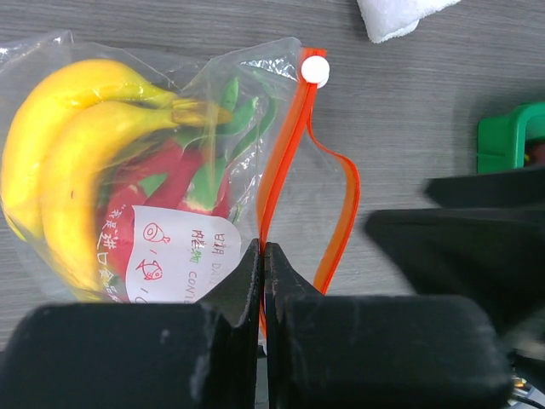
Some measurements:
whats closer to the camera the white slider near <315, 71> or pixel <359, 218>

The white slider near <315, 71>

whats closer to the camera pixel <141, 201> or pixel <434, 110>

Pixel <141, 201>

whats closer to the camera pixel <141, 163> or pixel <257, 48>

Pixel <141, 163>

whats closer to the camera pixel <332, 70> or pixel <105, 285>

Pixel <105, 285>

